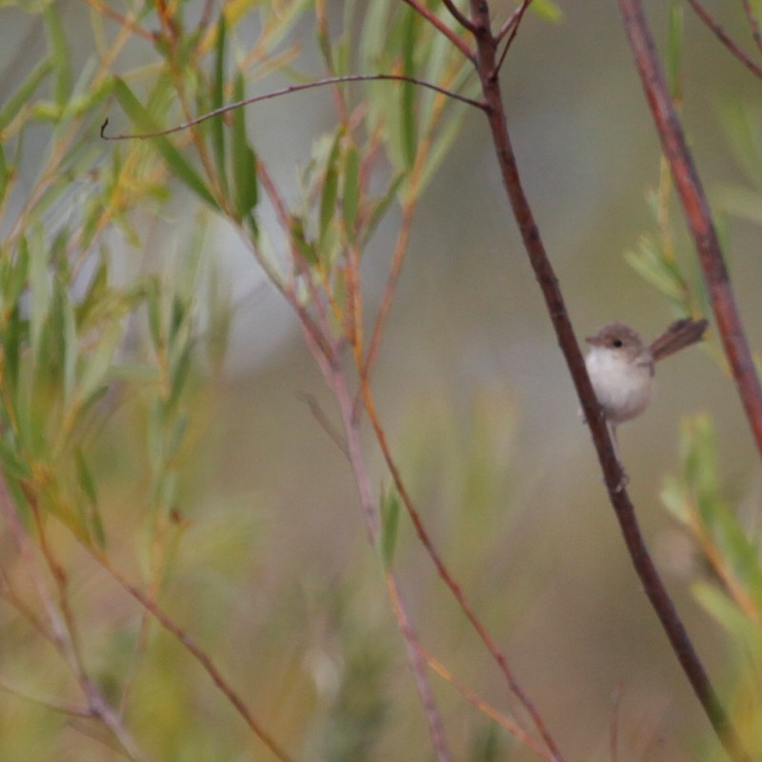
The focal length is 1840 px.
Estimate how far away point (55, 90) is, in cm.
128.7
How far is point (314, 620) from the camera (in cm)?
159.1
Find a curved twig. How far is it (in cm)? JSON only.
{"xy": [285, 91], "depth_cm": 100.2}
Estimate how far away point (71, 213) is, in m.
1.312
